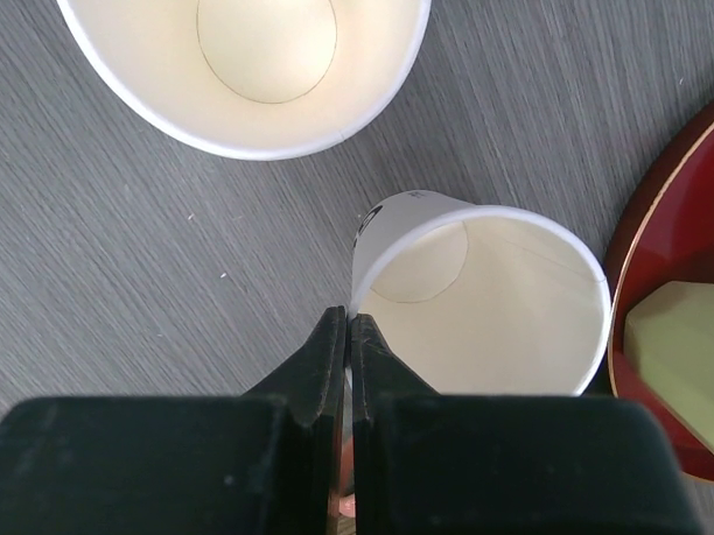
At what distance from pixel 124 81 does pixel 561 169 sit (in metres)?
0.218

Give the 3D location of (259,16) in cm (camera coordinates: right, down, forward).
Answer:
(-4.3, -11.0, 19.9)

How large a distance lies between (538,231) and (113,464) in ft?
0.462

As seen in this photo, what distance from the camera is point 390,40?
124 millimetres

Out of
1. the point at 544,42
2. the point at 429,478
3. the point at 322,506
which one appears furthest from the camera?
the point at 544,42

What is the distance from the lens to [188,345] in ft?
0.830

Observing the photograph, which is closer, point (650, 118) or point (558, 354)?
point (558, 354)

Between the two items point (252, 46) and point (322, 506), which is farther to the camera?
point (252, 46)

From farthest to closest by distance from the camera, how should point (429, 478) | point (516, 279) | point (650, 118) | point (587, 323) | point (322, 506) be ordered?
point (650, 118) > point (516, 279) > point (587, 323) > point (322, 506) > point (429, 478)

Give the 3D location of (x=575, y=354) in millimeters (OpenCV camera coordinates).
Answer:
(76, 30, 158)

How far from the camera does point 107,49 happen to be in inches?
4.20

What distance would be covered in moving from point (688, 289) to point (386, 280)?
172 mm

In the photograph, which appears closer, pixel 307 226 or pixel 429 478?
pixel 429 478

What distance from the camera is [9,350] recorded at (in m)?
0.240

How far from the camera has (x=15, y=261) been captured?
22.5cm

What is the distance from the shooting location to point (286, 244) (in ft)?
0.791

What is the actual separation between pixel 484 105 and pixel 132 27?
0.168m

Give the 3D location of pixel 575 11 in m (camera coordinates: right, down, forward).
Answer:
(0.107, -0.125, 0.221)

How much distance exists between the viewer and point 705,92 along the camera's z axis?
245mm

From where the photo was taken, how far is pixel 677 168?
22.8cm

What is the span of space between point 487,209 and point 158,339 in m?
0.196

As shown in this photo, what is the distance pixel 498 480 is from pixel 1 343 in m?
0.287

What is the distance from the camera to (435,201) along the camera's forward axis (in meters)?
0.182
